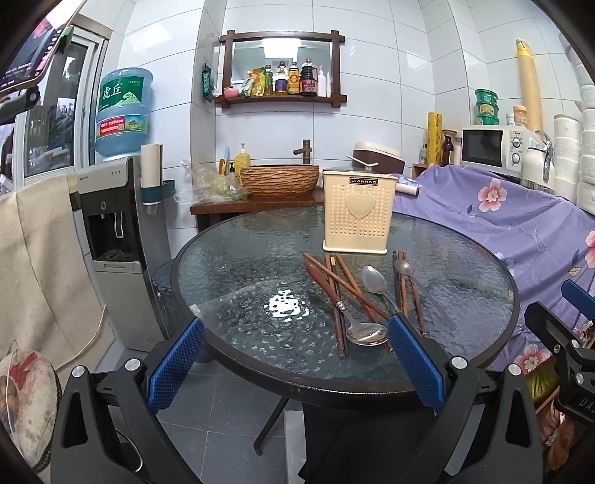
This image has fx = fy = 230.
### Give me the range from the camera to the point at (427, 143).
1279 mm

### how far away is the point at (149, 285) from the camera in this shot
813 mm

### how far is the point at (179, 177) from the point at (281, 315) in real life
912 mm

### How far off is the point at (353, 368) from whoever took this picture?
196 mm

